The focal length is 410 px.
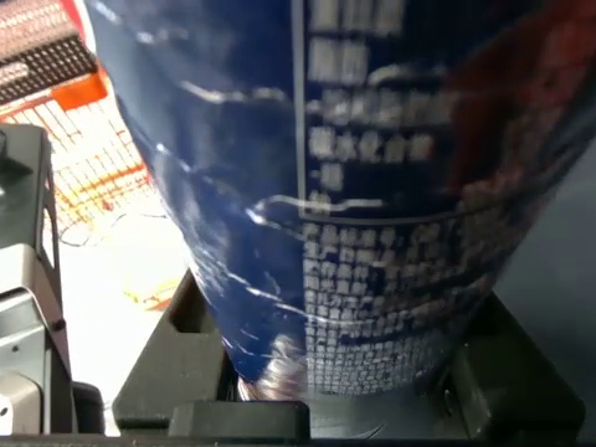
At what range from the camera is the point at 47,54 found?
597 mm

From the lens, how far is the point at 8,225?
410 mm

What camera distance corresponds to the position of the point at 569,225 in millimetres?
224

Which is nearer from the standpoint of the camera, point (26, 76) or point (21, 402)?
point (21, 402)

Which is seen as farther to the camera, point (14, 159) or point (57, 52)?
point (57, 52)

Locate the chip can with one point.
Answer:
(323, 185)

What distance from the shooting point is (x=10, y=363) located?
34.2cm

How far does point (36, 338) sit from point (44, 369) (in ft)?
0.103

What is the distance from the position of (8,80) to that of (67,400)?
1.643 ft

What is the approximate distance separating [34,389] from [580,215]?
0.400 meters

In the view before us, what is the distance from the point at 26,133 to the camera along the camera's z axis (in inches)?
19.41

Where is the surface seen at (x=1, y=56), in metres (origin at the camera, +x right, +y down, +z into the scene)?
(-0.420, -0.237, 0.580)

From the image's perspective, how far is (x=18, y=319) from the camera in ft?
1.180

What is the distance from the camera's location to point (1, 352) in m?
0.348

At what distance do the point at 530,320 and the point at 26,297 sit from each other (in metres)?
0.390

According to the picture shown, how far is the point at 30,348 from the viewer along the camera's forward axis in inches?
13.79

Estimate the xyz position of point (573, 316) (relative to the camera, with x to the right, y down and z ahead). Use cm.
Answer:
(13.1, 4.4, 19.6)
